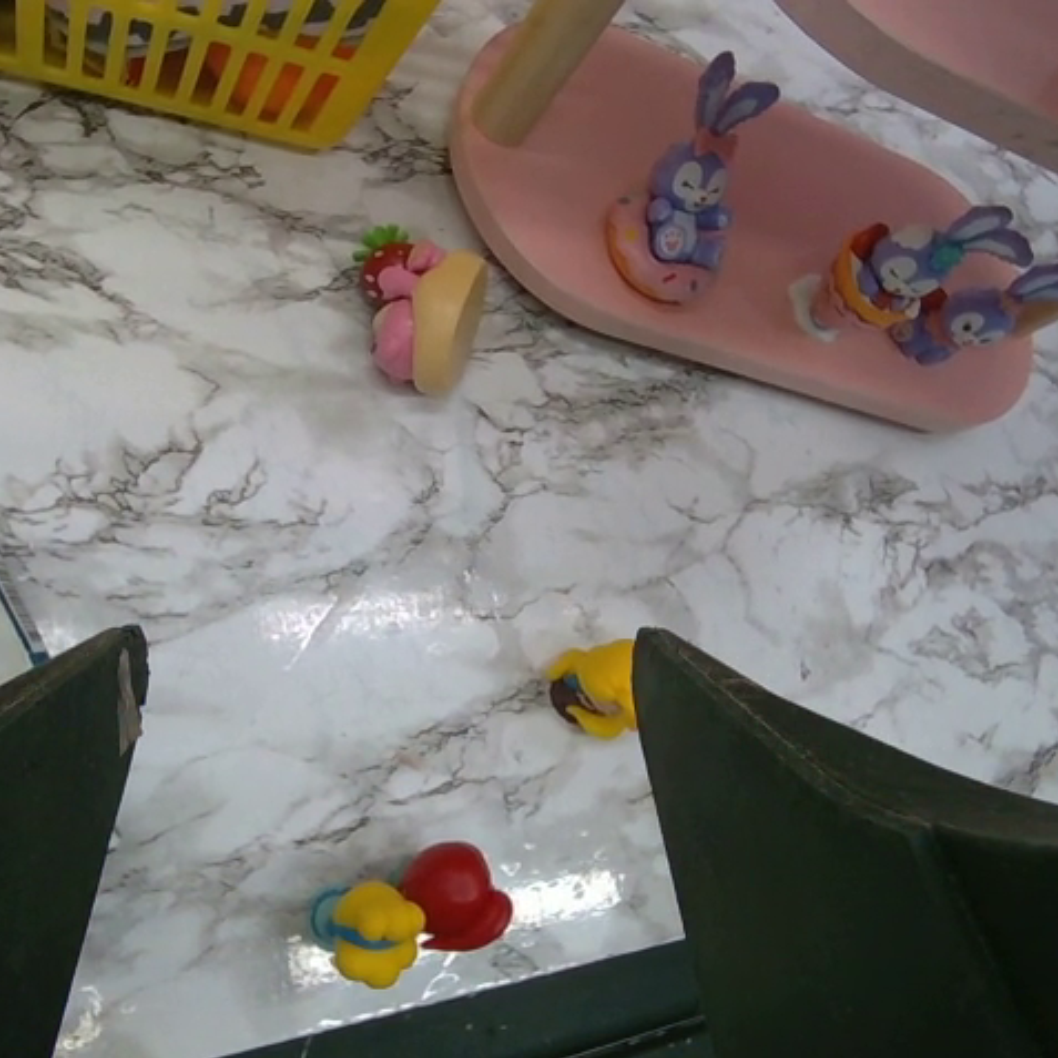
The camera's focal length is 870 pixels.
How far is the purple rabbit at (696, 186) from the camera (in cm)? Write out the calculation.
Real size ≈ 7.6 cm
Edges: (670, 262), (729, 94)
Size in pixels = √((729 − 670)² + (262 − 94)²) = 178 px
Depth = focal length × real size / size in pixels = 870 × 7.6 / 178 = 37.1 cm
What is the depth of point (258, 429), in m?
0.360
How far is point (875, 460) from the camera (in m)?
0.500
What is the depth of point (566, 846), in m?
0.367
